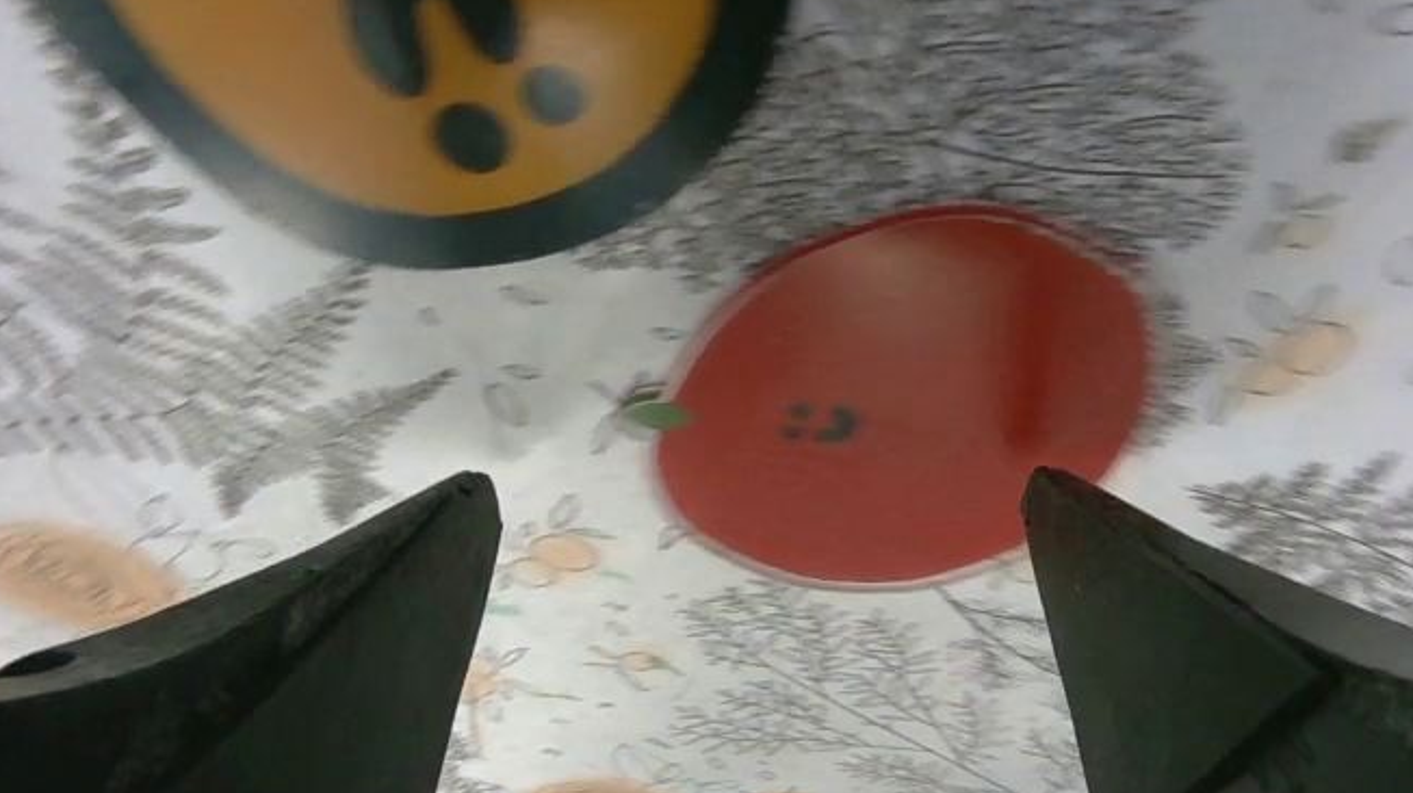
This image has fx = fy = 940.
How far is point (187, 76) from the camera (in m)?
0.108
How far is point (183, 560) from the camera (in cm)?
17.9
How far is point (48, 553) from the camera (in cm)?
17.7
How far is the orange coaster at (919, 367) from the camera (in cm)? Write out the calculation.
Real span ≈ 8.2 cm
Edges: (667, 487), (1143, 312)
Apparent span = √((1143 − 667)² + (487 − 312)²) = 507 px
Distance = focal length × real span / apparent span = 940 × 8.2 / 507 = 15.2 cm
